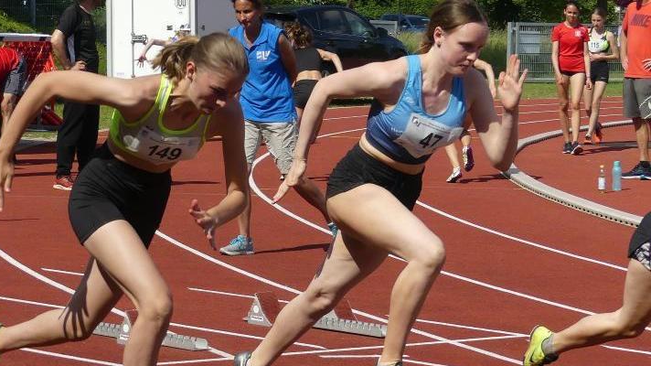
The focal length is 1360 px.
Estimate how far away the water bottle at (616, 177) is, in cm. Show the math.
Opposite edges: (616, 160), (616, 191)
Real size ≈ 32.9 cm
Apparent size = 191 - 160 = 31 px
Depth = focal length * real size / apparent size = 1360 * 32.9 / 31 = 1443.4 cm
